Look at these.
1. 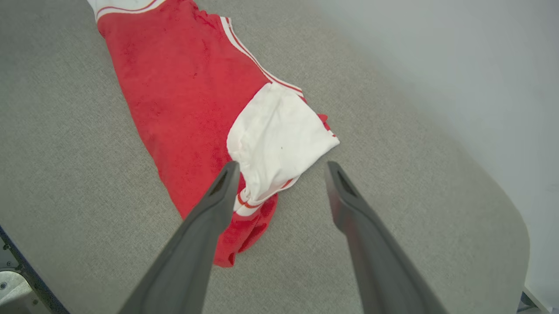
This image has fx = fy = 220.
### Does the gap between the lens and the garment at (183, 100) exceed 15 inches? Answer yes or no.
no

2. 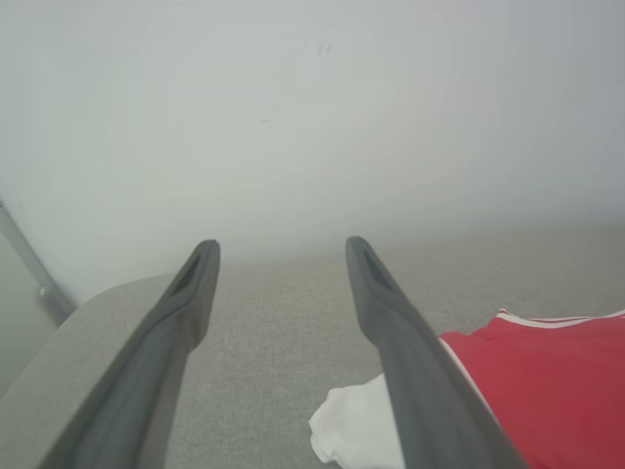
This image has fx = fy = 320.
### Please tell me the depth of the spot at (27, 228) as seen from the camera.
Approximately 24.0 inches.

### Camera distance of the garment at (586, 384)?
Roughly 9.0 inches from the viewpoint.

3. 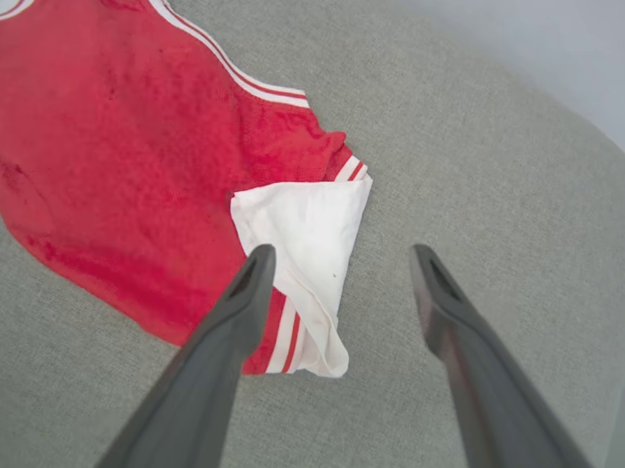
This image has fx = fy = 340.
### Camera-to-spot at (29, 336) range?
Close to 8.6 inches.

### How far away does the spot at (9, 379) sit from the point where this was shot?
8.4 inches.

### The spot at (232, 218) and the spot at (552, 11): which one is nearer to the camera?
Closer: the spot at (232, 218)

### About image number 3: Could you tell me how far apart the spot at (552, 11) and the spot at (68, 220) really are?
About 21.9 inches apart.

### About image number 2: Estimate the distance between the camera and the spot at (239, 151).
21.2 inches, roughly.

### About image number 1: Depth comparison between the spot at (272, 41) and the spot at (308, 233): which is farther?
Looks like the spot at (272, 41).

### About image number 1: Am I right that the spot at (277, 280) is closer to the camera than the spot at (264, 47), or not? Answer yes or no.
yes

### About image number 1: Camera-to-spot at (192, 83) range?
8.8 inches or so.

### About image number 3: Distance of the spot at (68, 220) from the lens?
Estimated at 7.5 inches.

